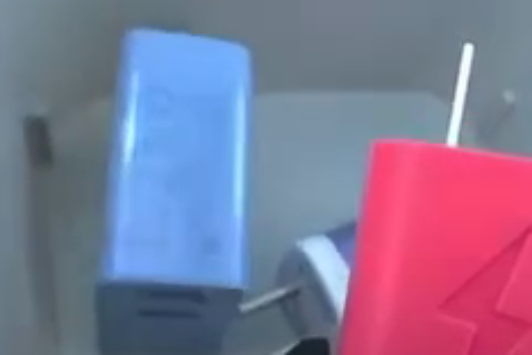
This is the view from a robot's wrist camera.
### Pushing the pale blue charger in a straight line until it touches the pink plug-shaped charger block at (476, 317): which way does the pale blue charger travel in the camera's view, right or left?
right

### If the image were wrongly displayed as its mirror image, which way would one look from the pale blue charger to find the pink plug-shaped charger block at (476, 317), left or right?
left

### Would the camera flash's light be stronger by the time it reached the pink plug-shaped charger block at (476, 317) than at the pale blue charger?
yes

